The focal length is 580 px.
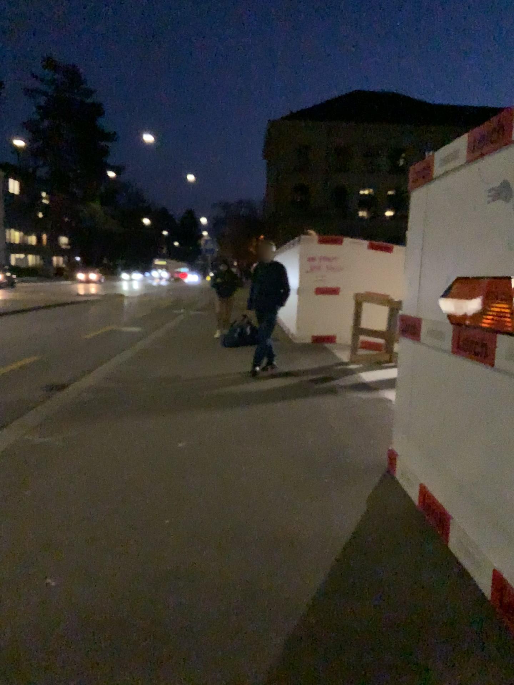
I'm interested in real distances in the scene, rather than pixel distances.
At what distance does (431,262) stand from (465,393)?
1.00 meters

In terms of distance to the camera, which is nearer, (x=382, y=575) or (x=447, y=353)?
(x=382, y=575)

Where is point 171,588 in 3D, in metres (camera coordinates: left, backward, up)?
(0.36, -2.47, -1.09)

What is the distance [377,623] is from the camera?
228 cm

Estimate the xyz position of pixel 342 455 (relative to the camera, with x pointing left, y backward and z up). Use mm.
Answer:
(-654, -4340, -904)

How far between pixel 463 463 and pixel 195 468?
74.0 inches

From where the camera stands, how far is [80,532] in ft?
9.82

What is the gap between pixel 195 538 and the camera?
2.95m

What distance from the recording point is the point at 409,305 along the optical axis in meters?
3.58

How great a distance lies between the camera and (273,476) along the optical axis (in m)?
3.87

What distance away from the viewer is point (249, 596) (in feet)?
7.94

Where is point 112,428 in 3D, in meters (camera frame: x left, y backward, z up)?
(1.24, -4.96, -0.80)

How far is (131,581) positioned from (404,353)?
2116mm

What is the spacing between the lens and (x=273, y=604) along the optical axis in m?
2.37

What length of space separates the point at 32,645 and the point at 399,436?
95.1 inches

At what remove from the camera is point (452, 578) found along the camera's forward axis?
8.55 feet

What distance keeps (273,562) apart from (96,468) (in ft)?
5.61

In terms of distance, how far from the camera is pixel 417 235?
3496 millimetres

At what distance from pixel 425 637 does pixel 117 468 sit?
7.82ft
